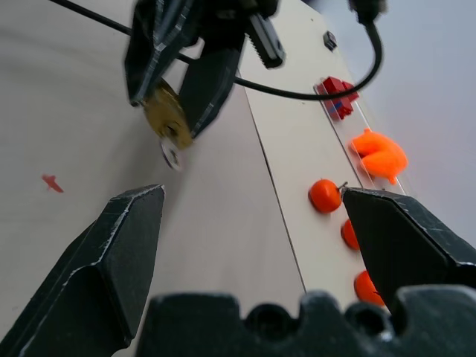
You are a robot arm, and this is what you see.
Input: How wide is the brass padlock at (162,108), for grasping purposes, in cm?
Output: 1.4
Input: Along its longest axis, how long is the brass padlock at (162,108), in cm?
Output: 2.4
Input: How far away does the brass padlock at (162,108) sit from the point where this was shot, in cm?
Output: 10.7
